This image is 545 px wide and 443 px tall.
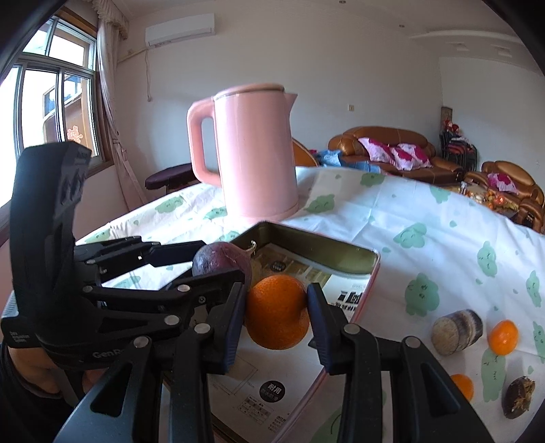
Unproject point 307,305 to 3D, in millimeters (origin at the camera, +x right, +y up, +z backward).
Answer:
(18, -39, -111)

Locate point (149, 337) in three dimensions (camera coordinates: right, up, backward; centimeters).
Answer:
(-5.1, -4.1, -6.5)

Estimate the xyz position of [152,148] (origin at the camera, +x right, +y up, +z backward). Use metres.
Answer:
(-1.398, 0.990, -1.944)

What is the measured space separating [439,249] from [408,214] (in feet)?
0.27

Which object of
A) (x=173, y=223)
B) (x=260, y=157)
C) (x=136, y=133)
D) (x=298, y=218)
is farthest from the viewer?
(x=136, y=133)

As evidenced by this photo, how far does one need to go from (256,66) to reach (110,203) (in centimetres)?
220.0

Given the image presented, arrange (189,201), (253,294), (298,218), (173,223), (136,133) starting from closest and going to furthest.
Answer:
1. (253,294)
2. (298,218)
3. (173,223)
4. (189,201)
5. (136,133)

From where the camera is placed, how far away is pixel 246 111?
268 mm

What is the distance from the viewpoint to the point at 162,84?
64.08 inches

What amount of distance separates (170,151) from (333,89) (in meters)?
2.17

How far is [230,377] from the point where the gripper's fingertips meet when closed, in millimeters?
85

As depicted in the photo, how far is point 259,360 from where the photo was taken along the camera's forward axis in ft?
0.49

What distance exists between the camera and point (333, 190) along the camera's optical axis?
384mm

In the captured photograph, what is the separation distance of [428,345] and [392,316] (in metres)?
0.05

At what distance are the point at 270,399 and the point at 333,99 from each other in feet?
9.63

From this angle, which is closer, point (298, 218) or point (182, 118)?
point (298, 218)

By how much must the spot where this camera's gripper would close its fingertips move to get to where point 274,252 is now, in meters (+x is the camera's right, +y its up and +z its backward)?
(-0.002, 0.014, -0.138)

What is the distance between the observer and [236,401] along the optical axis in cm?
11.6

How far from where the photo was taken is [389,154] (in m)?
2.05

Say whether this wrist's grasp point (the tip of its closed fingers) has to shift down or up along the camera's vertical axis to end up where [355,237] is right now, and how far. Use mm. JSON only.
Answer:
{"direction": "up", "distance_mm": 33}

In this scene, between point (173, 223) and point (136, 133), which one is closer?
point (173, 223)

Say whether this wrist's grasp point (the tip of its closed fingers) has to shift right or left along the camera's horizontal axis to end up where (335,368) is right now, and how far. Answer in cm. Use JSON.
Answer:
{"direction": "right", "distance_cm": 2.1}

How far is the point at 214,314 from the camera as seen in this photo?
0.293 ft

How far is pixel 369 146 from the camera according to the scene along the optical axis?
6.936 feet

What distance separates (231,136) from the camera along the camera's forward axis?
0.29m

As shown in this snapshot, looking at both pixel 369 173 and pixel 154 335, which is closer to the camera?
pixel 154 335

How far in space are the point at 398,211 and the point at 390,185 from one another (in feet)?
0.19
